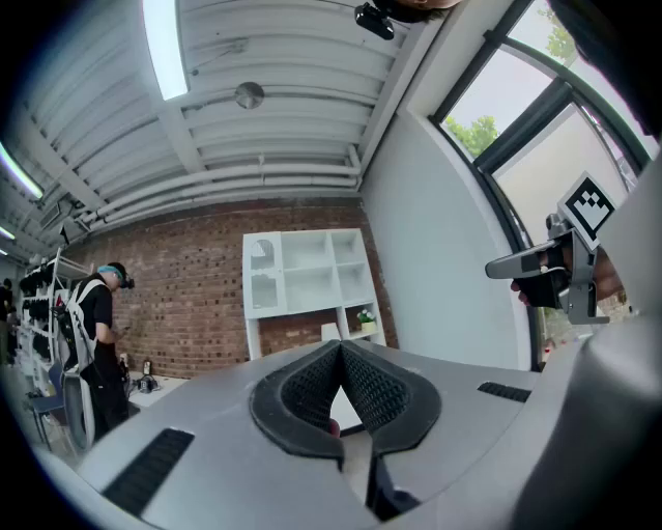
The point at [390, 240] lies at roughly 5.0 feet from the camera.
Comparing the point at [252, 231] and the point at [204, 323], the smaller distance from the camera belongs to the point at [204, 323].
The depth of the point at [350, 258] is 5.2 feet.
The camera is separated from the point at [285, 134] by 4.2 feet.
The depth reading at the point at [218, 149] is 4.0 feet.
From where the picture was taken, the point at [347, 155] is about 5.5 feet away.
